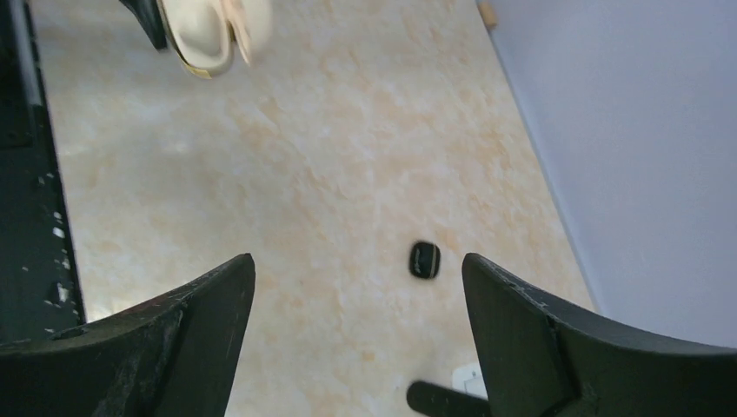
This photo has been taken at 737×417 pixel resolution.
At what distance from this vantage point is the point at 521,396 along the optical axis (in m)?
0.095

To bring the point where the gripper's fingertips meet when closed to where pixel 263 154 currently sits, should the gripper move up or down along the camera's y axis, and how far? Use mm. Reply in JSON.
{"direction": "up", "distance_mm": 95}

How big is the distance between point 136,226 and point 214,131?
0.479 feet

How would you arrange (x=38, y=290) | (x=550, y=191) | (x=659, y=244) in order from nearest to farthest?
(x=38, y=290) < (x=659, y=244) < (x=550, y=191)

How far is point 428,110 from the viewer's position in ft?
2.036

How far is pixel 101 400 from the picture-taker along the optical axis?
62 mm

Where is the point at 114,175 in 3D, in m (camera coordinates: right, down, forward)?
(-0.286, -0.041, 0.418)

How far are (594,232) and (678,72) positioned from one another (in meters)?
0.270

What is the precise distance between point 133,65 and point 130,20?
6.5 centimetres

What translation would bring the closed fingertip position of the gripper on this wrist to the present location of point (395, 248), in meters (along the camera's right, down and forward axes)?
(0.041, 0.031, 0.381)

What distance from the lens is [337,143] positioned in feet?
1.766

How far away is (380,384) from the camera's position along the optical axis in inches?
18.53

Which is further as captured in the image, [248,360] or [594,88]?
[594,88]

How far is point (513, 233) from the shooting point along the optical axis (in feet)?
2.038

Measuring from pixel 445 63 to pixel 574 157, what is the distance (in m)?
0.283

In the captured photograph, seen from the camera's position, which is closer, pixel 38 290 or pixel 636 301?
pixel 38 290

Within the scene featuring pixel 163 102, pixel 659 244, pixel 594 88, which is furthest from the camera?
pixel 594 88

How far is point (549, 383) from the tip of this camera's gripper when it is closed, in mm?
83

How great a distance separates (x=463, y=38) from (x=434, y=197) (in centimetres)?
33.6

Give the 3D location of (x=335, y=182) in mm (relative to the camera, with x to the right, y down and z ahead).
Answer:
(-45, -40, 521)

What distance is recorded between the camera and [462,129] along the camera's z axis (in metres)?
0.639

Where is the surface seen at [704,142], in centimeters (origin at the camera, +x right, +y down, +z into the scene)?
(44.9, -9.1, 49.6)

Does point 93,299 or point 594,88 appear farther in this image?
point 594,88

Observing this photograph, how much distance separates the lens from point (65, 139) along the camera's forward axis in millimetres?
409

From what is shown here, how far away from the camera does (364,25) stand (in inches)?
24.27

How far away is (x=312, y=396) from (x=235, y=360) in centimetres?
35.4

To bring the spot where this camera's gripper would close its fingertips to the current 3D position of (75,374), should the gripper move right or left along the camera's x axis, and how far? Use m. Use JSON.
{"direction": "left", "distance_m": 0.040}
